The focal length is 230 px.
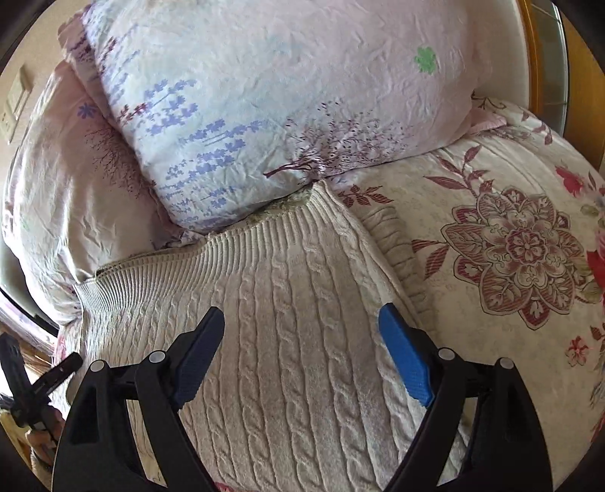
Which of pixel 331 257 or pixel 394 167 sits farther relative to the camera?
pixel 394 167

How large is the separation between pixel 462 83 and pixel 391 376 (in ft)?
0.806

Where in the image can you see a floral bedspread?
(510, 242)

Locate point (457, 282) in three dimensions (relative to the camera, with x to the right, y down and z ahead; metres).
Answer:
(0.104, 0.025, 0.129)

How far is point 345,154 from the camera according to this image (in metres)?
0.198

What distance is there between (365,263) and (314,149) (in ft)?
0.350

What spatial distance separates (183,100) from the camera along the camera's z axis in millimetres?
143

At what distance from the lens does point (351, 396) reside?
10.3 cm

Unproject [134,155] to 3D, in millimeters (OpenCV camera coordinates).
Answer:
(-187, -100, 196)

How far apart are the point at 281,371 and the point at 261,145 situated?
16.6 centimetres

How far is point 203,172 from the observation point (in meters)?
0.194

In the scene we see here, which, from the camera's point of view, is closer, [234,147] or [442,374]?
[442,374]

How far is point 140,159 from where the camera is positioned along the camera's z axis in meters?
0.191

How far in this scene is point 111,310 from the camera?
0.228m

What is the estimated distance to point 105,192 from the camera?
0.607ft

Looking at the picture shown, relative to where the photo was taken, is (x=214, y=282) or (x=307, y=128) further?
(x=214, y=282)

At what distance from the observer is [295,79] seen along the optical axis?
134 mm

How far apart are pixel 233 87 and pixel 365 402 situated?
0.713 feet
